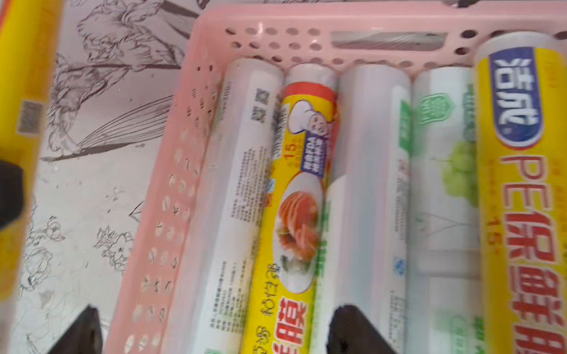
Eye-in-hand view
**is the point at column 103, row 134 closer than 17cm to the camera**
no

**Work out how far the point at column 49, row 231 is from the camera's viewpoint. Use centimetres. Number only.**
31.3

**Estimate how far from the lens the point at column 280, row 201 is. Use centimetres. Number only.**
25.3

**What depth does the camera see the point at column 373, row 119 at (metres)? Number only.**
0.254

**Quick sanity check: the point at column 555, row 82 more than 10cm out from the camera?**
yes

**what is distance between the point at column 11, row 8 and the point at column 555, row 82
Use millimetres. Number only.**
242

